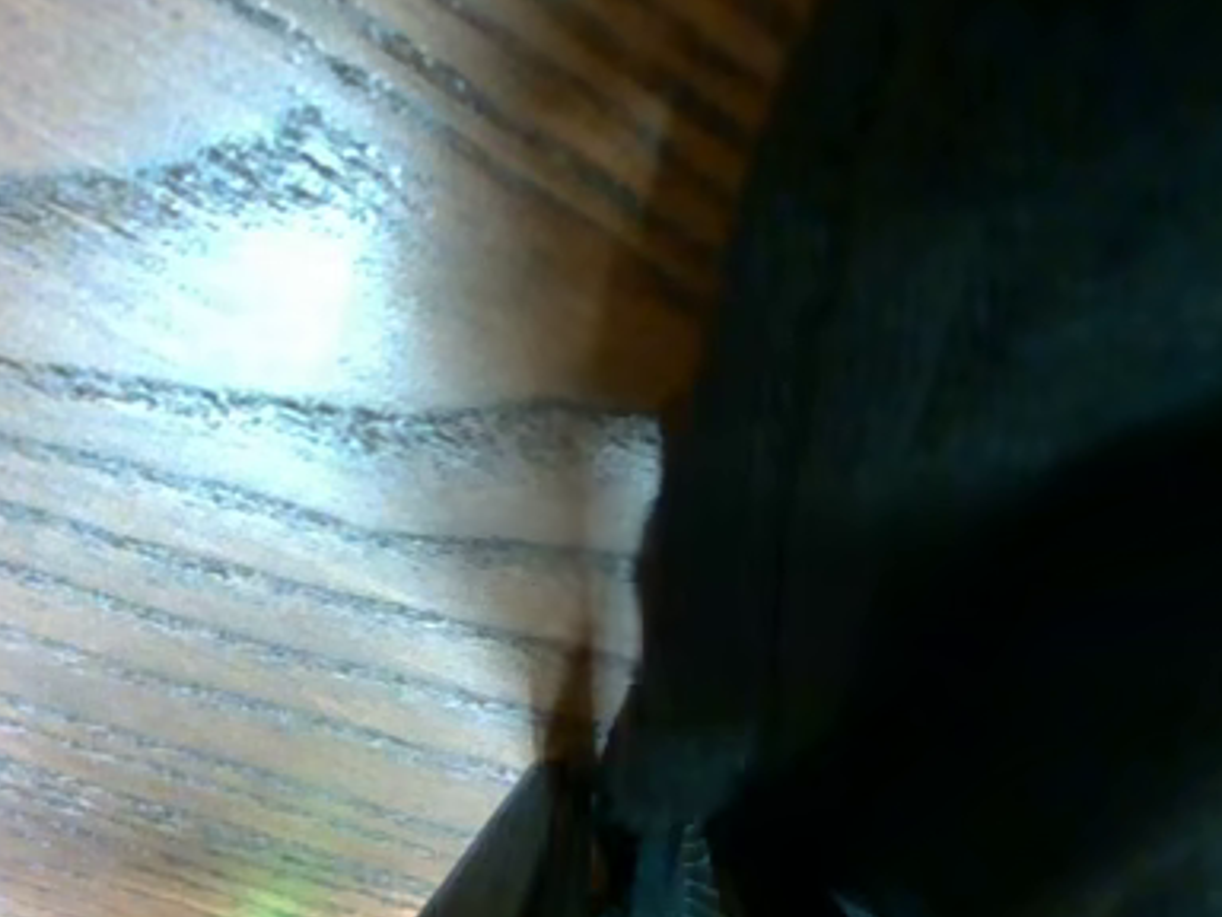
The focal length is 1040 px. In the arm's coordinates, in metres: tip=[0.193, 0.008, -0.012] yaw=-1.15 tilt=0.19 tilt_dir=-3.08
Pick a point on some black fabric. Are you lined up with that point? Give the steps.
Black fabric: pixel (1156, 568)
Going straight down, the gripper lands at: (636, 811)
Offset right in the image ≈ 0.038 m
Offset up in the image ≈ 0.032 m
Image right, in the arm's axes = (cos(yaw), sin(yaw)) = (cos(-1.15), sin(-1.15)) = (0.408, -0.913)
Image up, in the arm's axes = (-sin(yaw), cos(yaw)) = (0.913, 0.408)
Move = offset right * image right + offset up * image up = 0.038 * (0.408, -0.913) + 0.032 * (0.913, 0.408) = (0.045, -0.022) m
Goal = tip + move = (0.193, 0.008) + (0.045, -0.022) = (0.238, -0.014) m
Length of the move = sqrt(0.045^2 + (-0.022)^2) = 0.050 m
Lined up (within 0.02 m)? 0.050 >= 0.02, so no
